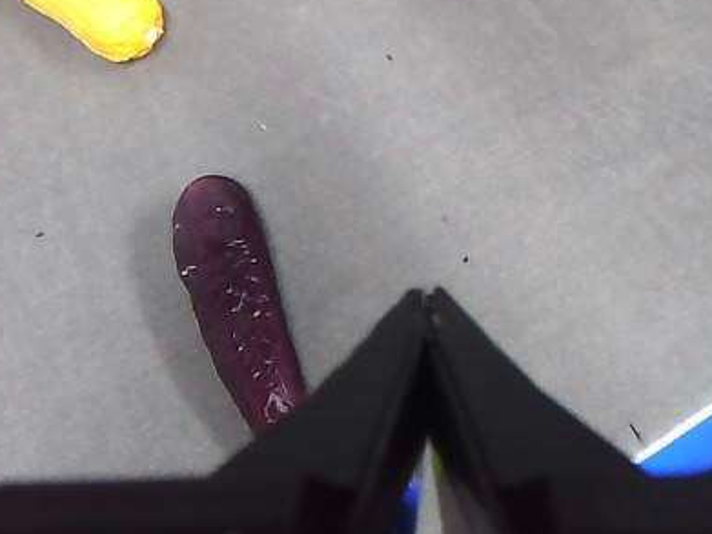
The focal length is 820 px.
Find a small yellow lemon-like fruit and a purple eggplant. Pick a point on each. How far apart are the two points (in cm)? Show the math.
Small yellow lemon-like fruit: pixel (93, 0), depth ≈ 48.0 cm
Purple eggplant: pixel (219, 237), depth ≈ 40.5 cm
Gap across the image ≈ 15.8 cm
Depth gap = 48.0 - 40.5 = 7.5 cm
Distance = sqrt(gap across the image^2 + depth gap^2) = sqrt(15.8^2 + 7.5^2) = 17.5 cm
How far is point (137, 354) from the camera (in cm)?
42.4
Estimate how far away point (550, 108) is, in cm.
47.4
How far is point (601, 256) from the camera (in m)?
0.43
